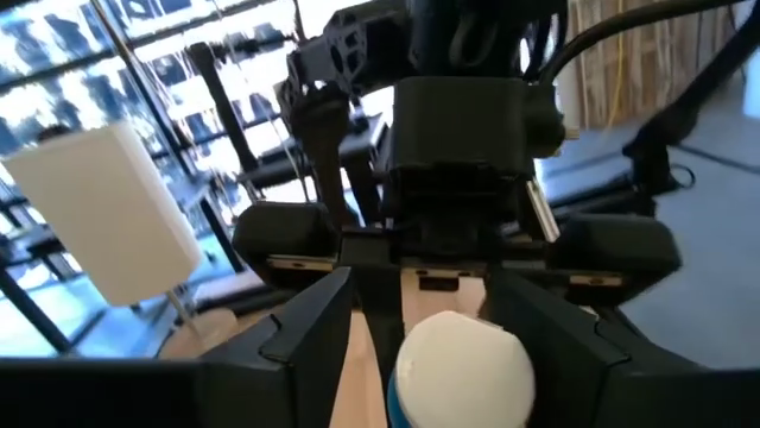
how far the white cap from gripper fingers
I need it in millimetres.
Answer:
roughly 35mm
